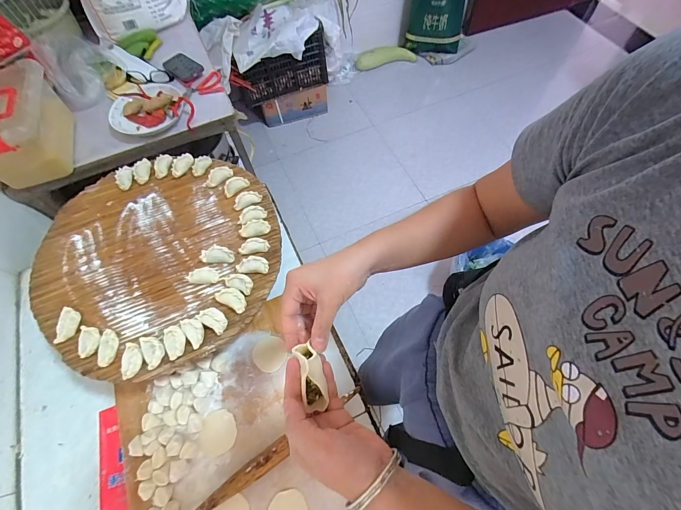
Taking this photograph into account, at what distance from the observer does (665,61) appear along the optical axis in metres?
0.19

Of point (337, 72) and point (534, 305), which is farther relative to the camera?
point (337, 72)

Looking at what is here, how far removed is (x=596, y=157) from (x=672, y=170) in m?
0.05

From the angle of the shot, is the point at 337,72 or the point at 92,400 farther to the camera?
the point at 337,72

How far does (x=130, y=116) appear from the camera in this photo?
0.88 m

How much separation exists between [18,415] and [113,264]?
1.110 ft

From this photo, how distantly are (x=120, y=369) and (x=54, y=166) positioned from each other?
622 millimetres

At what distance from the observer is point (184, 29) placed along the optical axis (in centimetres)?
113.3

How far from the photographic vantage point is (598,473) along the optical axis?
0.18 m

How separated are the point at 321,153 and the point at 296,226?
0.53 metres

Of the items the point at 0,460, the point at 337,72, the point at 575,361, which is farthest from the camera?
the point at 337,72

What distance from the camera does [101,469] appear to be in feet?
1.82

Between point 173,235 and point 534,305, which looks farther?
point 173,235

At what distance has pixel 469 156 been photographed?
181.1cm

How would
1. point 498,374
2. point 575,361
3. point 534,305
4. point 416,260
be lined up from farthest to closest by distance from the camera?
1. point 416,260
2. point 498,374
3. point 534,305
4. point 575,361

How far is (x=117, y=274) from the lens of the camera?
1.950 feet

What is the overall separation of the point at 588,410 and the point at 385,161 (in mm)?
1735

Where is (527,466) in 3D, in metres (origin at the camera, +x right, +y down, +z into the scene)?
(0.140, 0.159, 0.235)

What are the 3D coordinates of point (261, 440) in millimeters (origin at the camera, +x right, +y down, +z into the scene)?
(-137, 324, 546)

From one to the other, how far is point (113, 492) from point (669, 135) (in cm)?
84.1

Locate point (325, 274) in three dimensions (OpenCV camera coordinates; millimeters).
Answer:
(-16, 21, 332)

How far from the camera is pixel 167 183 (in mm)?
682

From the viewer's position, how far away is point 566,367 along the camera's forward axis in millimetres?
208
